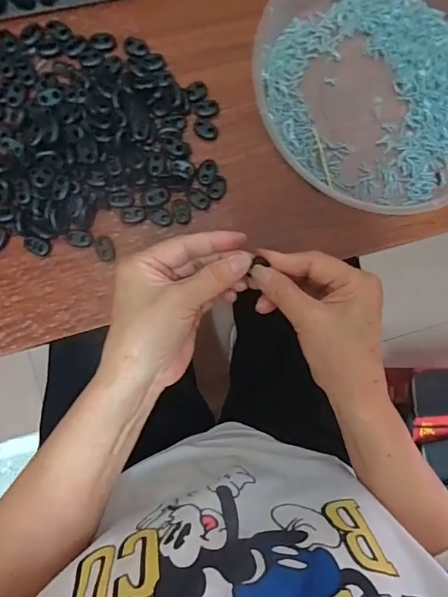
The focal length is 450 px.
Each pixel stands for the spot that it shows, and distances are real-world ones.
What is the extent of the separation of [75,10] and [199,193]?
0.650ft

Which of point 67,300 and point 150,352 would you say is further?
point 67,300

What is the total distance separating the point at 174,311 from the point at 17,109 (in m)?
0.244

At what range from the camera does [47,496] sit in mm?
296

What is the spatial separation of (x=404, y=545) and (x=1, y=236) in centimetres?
39.4

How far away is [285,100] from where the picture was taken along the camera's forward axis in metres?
0.424

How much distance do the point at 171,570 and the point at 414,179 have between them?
1.240ft

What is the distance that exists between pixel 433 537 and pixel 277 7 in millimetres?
447

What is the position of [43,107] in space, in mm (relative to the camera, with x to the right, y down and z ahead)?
(-148, -156, 410)

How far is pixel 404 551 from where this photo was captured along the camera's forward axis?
0.887ft

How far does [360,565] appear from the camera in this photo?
0.804 feet

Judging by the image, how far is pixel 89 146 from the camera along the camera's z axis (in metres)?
0.404

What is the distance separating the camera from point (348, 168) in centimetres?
42.2

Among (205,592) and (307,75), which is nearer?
(205,592)

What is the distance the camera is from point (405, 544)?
27.8cm

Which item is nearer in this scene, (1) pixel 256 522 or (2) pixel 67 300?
(1) pixel 256 522

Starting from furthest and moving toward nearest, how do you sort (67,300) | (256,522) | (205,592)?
(67,300)
(256,522)
(205,592)

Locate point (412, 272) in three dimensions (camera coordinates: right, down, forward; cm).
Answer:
(54.7, -7.1, 127.3)

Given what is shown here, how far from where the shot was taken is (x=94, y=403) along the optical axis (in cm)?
29.7

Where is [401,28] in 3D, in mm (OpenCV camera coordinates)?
(167, -249, 437)

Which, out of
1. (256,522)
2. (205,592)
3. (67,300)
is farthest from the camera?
(67,300)

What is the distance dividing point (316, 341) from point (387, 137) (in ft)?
0.769

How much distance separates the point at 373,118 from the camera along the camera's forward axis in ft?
1.411
